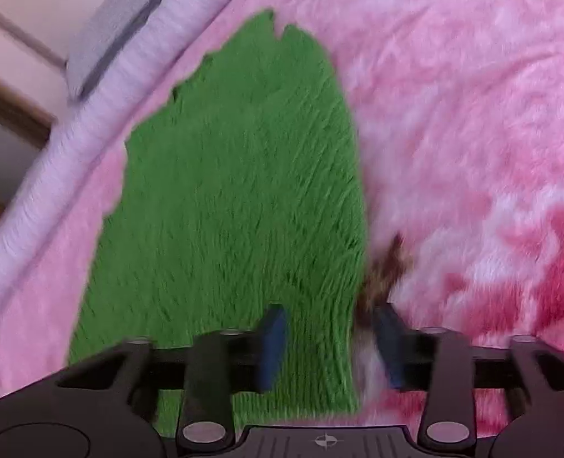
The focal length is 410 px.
In the actual world, the spot at (89, 188) is how far from the spot at (461, 51) in inches?

31.7 inches

How far does the spot at (414, 318) sit from the spot at (75, 151) in inches?

34.6 inches

Which of the spot at (89, 188) or the spot at (414, 318) is the shorter distance from the camera?

the spot at (414, 318)

Give me the depth of the spot at (461, 51). I need it in inches.

8.5 inches

Find the distance between the spot at (210, 356) and the camera. I need it in inches.

3.4 inches

What distance is there between the spot at (210, 356) and the spot at (191, 56) in inches?

28.9 inches

